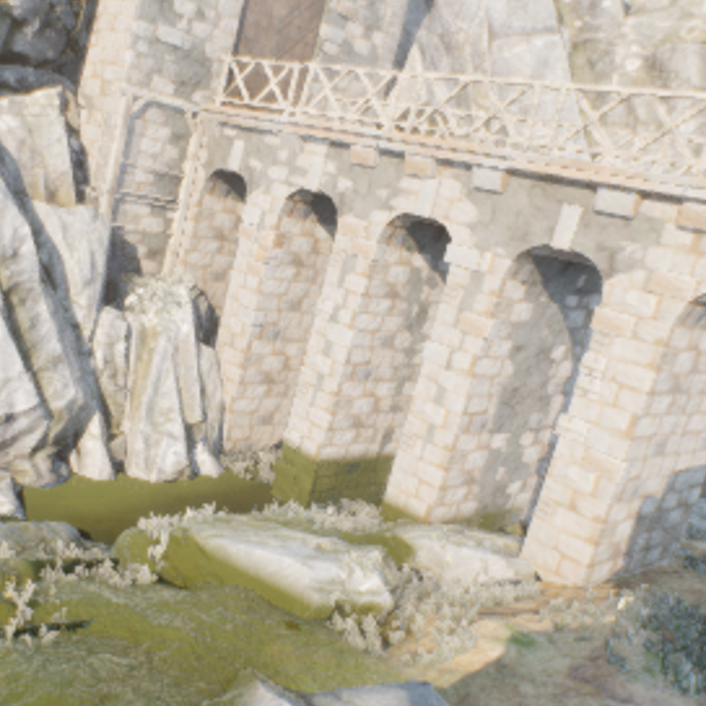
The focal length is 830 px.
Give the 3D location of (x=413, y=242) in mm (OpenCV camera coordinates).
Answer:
(1181, -2347, 18138)

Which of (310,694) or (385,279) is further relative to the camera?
(385,279)

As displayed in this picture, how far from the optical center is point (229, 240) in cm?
2217

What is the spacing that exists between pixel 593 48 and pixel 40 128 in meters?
20.7

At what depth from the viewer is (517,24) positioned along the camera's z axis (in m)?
29.1

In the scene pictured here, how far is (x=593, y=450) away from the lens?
14.2 meters

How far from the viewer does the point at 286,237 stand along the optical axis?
1955 centimetres

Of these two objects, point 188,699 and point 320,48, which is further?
point 320,48

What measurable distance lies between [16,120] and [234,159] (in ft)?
17.0

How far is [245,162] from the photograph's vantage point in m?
19.9

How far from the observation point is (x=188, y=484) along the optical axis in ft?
60.4

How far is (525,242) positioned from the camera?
15.2 metres

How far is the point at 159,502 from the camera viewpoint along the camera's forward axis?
17114 mm

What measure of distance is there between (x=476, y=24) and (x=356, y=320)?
15524 millimetres

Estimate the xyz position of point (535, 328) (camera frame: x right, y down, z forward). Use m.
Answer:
(3.42, -0.47, 16.89)

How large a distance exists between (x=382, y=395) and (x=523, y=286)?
4502 millimetres

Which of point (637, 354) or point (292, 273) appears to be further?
point (292, 273)

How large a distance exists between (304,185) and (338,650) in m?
10.8

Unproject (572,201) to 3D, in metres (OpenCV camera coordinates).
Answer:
(3.54, -2.54, 14.65)

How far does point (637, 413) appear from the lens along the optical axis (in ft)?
45.5

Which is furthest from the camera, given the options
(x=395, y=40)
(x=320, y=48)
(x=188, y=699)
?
(x=395, y=40)

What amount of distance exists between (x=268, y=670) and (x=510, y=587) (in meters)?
4.75

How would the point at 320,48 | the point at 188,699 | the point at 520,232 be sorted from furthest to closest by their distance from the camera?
the point at 320,48
the point at 520,232
the point at 188,699
